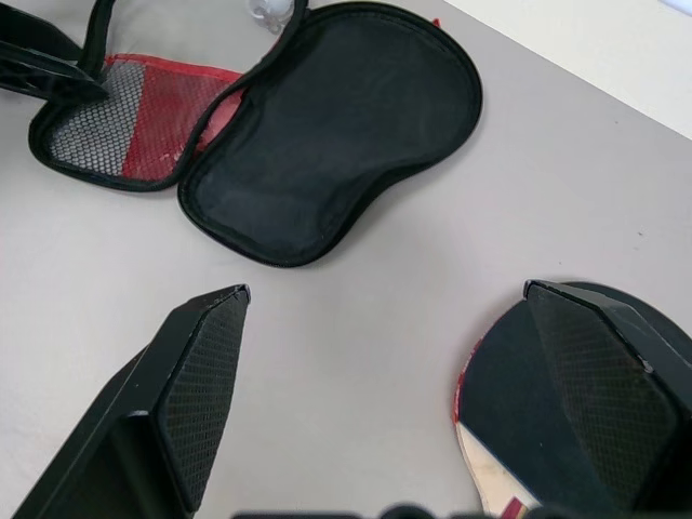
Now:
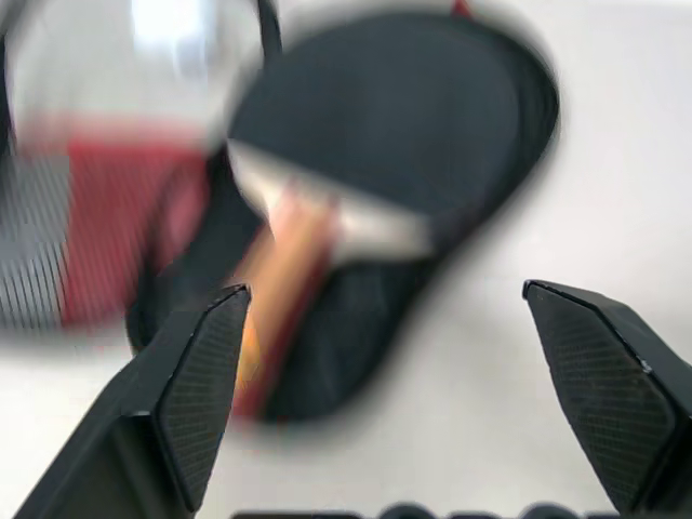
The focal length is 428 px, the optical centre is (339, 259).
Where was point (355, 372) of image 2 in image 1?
[297, 235]
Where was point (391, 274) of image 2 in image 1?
[344, 188]
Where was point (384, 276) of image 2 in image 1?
[338, 188]
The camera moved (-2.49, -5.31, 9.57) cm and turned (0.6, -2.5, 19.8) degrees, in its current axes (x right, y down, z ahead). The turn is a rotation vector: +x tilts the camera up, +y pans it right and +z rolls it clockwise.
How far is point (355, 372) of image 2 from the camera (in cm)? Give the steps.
In image 1: (297, 235)
Lens distortion: small
Corrected for the turn = (297, 235) rotated by (-0.6, 2.5, -19.8) degrees = (311, 252)
Parallax in y = 252 - 372 = -120 px
Pixels from centre = 252 - 259 = -7 px
Depth = (focal length × move down - pixels from centre × move ahead) / parallax = (428 × (-5.31) - (-7) × 9.57) / (-120) = (-2272.68 - (-66.99)) / (-120) = -2205.69 / (-120) = 18.4 cm
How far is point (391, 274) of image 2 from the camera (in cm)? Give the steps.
In image 1: (344, 188)
Lens distortion: small
Corrected for the turn = (344, 188) rotated by (-0.6, 2.5, -19.8) degrees = (339, 192)
Parallax in y = 192 - 274 = -82 px
Pixels from centre = 192 - 259 = -67 px
Depth = (focal length × move down - pixels from centre × move ahead) / parallax = (428 × (-5.31) - (-67) × 9.57) / (-82) = (-2272.68 - (-641.19)) / (-82) = -1631.49 / (-82) = 19.9 cm
